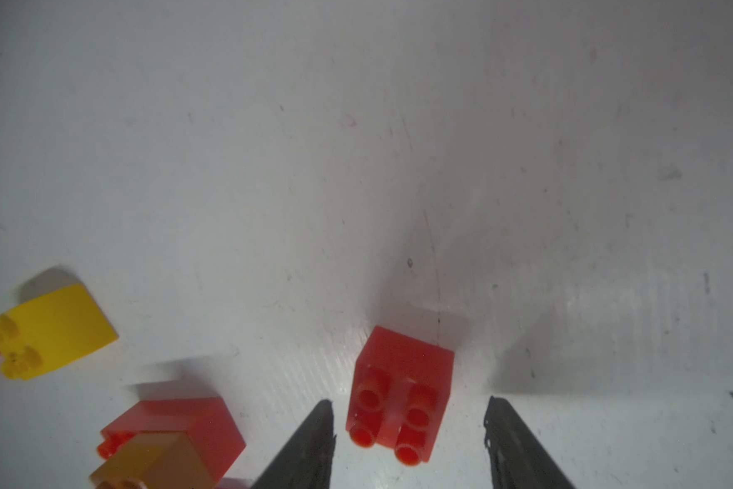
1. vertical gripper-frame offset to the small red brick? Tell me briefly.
Looks like 1 centimeter up.
